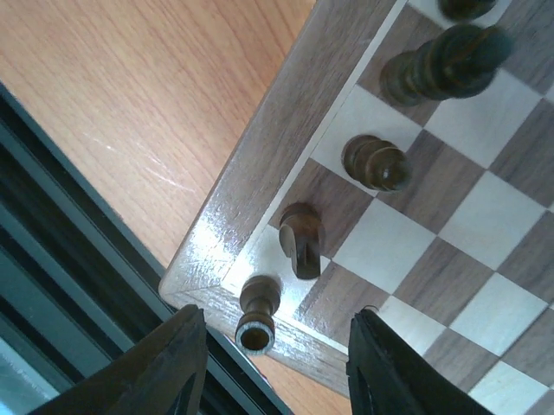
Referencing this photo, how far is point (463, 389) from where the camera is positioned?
5.93 inches

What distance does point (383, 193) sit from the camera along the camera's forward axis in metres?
0.129

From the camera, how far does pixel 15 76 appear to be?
14.4 cm

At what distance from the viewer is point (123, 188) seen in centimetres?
15.5

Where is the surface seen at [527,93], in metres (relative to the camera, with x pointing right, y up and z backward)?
(0.089, 0.040, -0.119)

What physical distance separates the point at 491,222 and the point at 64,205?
204 mm

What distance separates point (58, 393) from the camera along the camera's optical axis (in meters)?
0.188

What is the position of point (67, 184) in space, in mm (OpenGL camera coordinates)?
(-111, 12, -179)

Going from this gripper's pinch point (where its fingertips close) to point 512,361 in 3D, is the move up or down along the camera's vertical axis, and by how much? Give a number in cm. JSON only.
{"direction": "down", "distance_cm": 3.4}

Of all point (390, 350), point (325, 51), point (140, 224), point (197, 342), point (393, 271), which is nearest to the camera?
point (390, 350)

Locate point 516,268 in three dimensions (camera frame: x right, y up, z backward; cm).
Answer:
(9.6, -2.5, -13.5)

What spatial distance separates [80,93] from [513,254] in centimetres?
19.2

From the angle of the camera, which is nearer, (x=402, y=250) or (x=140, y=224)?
(x=402, y=250)

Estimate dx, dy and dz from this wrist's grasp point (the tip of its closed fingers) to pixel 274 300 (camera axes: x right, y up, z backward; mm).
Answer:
(-2, -3, -37)

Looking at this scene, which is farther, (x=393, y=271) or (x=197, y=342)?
(x=393, y=271)

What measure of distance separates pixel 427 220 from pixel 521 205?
0.036m

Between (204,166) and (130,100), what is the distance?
0.138ft

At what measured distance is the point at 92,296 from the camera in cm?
17.4

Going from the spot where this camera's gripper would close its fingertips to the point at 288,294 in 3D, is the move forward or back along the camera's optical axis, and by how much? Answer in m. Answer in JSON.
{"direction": "forward", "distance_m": 0.046}

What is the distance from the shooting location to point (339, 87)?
12.0 centimetres

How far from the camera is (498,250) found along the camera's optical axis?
134 mm

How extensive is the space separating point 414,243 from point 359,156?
0.171 ft

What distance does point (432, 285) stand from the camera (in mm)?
138

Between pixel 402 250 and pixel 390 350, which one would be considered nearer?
pixel 390 350

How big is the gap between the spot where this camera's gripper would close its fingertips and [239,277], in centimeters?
4.8

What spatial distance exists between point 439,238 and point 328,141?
5.9 cm

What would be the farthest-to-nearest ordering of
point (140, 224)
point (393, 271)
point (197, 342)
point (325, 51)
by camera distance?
point (140, 224), point (393, 271), point (325, 51), point (197, 342)
